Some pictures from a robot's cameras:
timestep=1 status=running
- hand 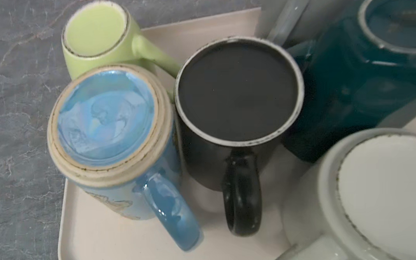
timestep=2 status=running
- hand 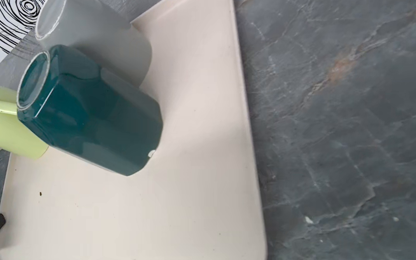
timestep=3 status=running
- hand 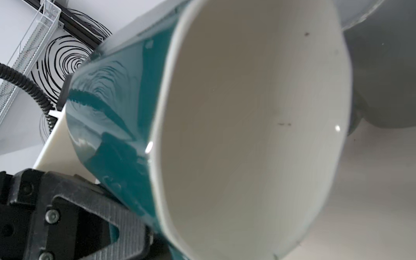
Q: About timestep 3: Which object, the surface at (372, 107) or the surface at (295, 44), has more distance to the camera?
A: The farther one is the surface at (372, 107).
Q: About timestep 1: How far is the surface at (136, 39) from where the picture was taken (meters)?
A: Close to 0.206 metres.
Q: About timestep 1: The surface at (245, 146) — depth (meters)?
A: 0.168 metres from the camera.
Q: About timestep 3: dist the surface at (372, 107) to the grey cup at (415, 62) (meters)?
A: Best guess: 0.043 metres.
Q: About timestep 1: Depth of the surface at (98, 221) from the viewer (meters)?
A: Roughly 0.233 metres from the viewpoint.
